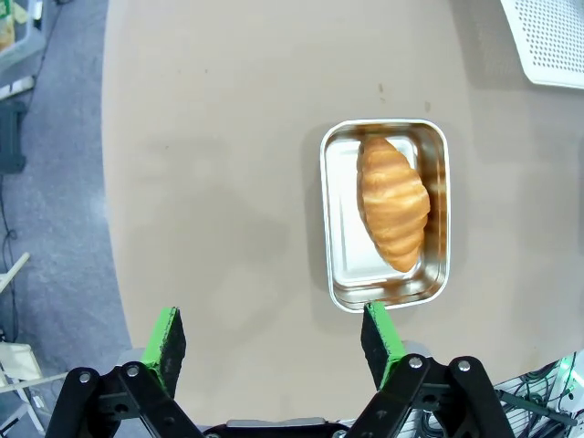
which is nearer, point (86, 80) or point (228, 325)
point (228, 325)
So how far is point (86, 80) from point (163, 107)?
48.4 inches
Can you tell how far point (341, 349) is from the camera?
15.3 inches
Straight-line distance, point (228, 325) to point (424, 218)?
10.0 inches
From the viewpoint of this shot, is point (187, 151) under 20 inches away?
yes
